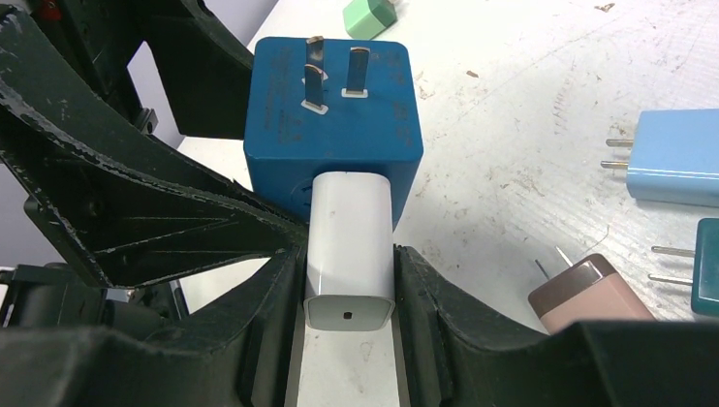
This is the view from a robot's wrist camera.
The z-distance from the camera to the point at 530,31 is 30 cm.
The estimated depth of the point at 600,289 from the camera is 19 cm.
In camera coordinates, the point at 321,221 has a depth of 13 cm.
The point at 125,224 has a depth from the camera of 15 cm.
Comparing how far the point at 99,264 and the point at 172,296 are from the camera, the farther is the point at 172,296.
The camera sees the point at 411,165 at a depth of 14 cm.
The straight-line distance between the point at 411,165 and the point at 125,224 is 10 cm.
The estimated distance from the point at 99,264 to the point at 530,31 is 30 cm.
